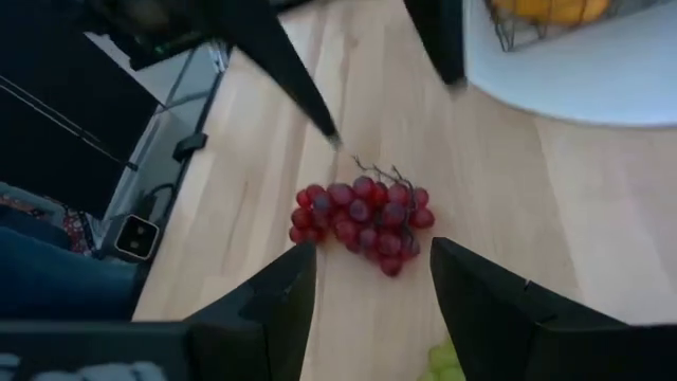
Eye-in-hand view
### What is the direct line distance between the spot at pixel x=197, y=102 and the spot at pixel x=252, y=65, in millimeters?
1952 millimeters

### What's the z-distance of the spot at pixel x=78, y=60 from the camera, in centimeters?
196.5 centimeters

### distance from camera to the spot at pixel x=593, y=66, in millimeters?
293 millimeters

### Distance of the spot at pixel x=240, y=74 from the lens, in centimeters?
54.1 centimeters

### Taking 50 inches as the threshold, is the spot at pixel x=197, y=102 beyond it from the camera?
Yes

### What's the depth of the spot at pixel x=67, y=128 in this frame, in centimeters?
185.1 centimeters

